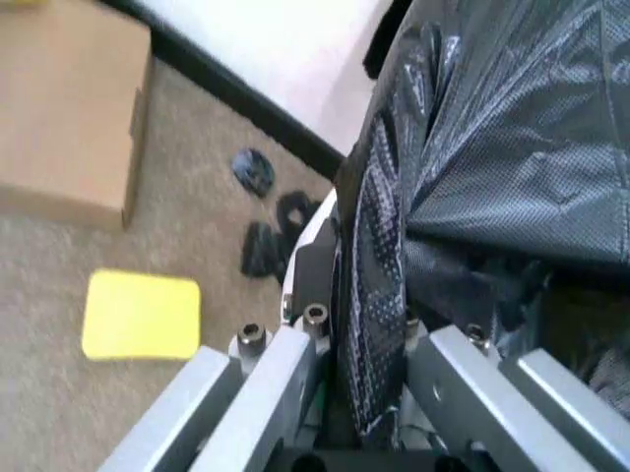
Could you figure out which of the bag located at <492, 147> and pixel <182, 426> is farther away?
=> I'd go with the bag located at <492, 147>.
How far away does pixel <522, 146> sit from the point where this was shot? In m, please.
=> Roughly 0.116 meters.
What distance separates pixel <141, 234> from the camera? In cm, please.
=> About 38.7 centimeters from the camera.
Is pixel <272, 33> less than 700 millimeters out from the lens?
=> Yes.
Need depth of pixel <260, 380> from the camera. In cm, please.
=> Its depth is about 7.1 centimeters.
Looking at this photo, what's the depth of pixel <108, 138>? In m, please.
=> Approximately 0.343 meters.
